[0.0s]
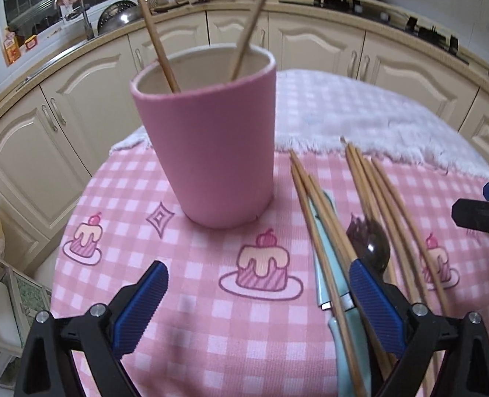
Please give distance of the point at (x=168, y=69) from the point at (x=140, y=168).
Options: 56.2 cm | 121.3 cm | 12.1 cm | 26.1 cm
12.1 cm

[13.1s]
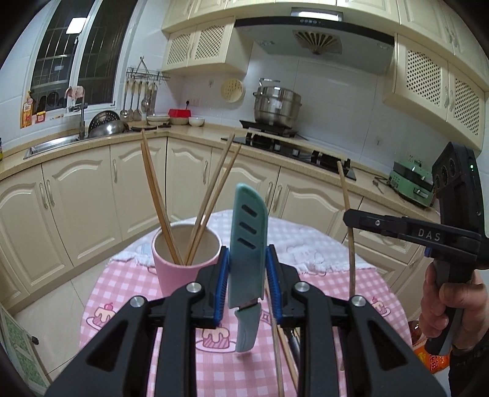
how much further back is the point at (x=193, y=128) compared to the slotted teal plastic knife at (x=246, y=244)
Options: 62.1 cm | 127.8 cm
127.8 cm

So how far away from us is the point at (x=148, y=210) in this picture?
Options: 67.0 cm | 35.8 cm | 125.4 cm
125.4 cm

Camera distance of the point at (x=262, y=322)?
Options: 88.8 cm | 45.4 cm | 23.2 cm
23.2 cm

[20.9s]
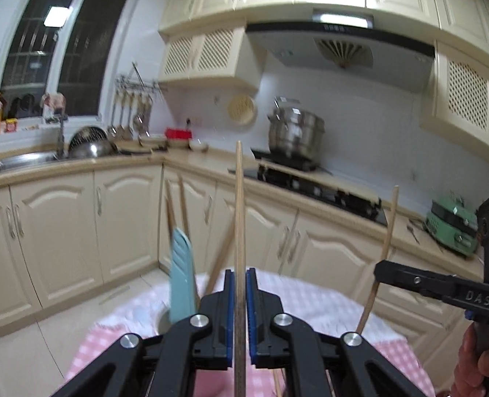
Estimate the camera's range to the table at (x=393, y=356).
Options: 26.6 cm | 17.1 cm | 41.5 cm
26.6 cm

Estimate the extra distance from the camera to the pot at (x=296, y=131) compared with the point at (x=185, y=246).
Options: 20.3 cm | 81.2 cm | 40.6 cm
81.2 cm

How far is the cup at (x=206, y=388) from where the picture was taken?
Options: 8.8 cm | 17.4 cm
17.4 cm

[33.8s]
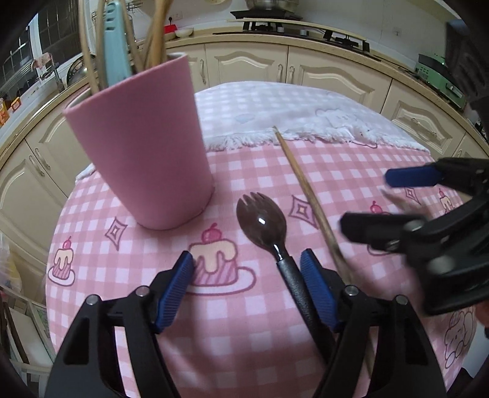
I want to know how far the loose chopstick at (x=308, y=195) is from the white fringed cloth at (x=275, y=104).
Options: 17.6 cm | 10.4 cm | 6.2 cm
17.6 cm

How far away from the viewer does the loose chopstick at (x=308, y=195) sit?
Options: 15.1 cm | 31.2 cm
15.1 cm

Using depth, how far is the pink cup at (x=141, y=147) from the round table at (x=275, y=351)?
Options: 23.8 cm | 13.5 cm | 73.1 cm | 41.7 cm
13.5 cm

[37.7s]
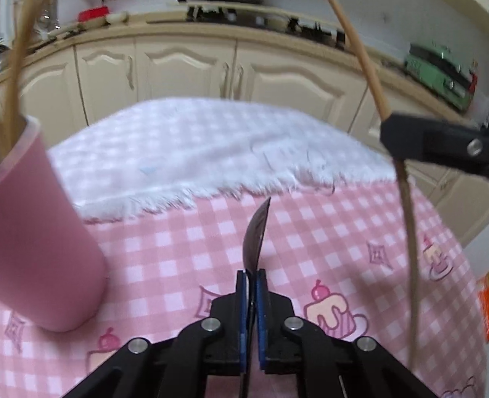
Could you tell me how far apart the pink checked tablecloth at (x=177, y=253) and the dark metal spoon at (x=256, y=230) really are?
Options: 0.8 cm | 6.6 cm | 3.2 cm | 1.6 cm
6.6 cm

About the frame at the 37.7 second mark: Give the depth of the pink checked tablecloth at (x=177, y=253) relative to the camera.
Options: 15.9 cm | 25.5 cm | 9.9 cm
15.9 cm

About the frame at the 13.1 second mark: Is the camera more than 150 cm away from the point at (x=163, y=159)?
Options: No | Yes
No

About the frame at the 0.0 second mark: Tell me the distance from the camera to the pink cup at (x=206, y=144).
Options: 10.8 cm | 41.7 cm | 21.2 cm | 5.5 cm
10.8 cm

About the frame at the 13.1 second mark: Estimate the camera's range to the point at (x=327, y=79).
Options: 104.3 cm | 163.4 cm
104.3 cm

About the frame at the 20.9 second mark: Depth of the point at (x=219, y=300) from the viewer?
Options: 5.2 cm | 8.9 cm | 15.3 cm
8.9 cm

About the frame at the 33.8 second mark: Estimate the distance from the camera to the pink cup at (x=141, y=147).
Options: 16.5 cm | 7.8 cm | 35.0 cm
7.8 cm

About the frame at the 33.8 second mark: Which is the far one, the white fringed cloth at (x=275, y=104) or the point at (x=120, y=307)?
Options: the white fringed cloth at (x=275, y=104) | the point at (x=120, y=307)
the white fringed cloth at (x=275, y=104)

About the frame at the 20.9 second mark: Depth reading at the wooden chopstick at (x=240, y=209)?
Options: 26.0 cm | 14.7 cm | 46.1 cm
14.7 cm

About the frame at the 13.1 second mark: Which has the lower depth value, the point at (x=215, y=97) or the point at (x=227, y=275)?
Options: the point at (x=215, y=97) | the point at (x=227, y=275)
the point at (x=227, y=275)

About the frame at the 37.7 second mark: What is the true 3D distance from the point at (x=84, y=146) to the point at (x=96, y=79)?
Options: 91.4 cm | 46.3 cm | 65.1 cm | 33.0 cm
91.4 cm

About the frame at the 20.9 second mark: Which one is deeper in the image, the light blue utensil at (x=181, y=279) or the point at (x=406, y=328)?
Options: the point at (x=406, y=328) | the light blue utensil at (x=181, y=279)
the point at (x=406, y=328)

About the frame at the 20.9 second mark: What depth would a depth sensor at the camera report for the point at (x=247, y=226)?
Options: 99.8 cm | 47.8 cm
99.8 cm

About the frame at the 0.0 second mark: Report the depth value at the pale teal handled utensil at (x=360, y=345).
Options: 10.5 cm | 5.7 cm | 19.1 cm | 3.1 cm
10.5 cm

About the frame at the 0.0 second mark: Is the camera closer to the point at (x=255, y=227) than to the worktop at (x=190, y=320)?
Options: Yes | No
No

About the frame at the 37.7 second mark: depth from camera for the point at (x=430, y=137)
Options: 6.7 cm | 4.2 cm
6.7 cm

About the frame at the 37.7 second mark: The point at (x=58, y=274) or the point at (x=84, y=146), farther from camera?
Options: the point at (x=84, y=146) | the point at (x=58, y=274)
the point at (x=84, y=146)

